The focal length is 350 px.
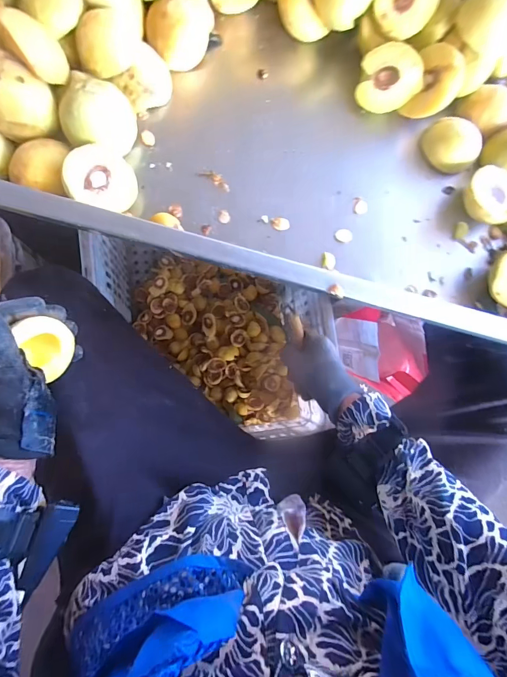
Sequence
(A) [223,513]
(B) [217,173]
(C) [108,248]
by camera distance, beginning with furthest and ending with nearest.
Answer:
(C) [108,248], (B) [217,173], (A) [223,513]

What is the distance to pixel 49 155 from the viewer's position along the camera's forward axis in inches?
13.21

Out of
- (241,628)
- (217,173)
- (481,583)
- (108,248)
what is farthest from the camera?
(108,248)

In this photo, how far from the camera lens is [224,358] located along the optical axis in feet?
2.260

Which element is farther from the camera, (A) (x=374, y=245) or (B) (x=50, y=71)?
(A) (x=374, y=245)

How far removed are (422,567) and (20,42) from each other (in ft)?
1.901

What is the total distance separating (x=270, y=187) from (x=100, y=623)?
17.61 inches

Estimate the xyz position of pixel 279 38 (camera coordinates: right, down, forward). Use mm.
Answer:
(33, -376, 438)

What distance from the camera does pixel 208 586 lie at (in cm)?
29.1

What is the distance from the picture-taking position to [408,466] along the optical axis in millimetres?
345

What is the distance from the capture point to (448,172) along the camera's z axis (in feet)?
1.394

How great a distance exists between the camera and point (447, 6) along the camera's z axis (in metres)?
0.376

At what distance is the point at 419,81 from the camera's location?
0.395 meters

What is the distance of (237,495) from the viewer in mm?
372

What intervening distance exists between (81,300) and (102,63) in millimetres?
240

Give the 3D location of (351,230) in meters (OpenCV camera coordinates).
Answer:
(0.115, -0.126, 0.410)

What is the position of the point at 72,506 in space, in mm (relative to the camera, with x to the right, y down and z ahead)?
(-168, 156, 325)

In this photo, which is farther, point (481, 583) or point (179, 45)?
point (179, 45)

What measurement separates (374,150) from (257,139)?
0.145 m

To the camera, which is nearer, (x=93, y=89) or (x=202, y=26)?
(x=93, y=89)

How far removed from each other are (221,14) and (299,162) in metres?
0.198

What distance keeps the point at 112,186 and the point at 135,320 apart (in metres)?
0.408

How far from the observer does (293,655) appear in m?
0.228
